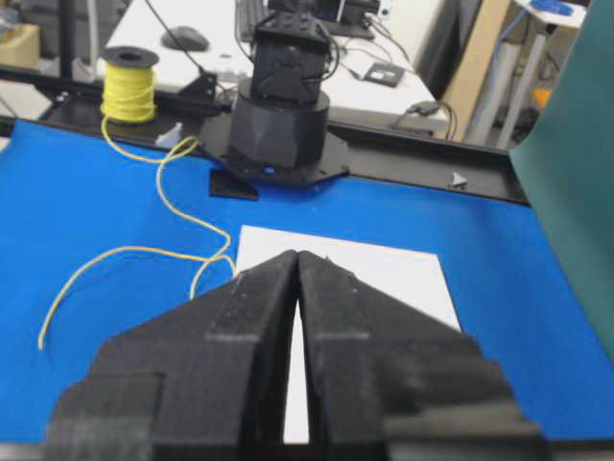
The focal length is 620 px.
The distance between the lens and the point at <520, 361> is 54.8 cm.
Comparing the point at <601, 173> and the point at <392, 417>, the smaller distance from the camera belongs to the point at <392, 417>.
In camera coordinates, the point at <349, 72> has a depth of 119.6 cm.
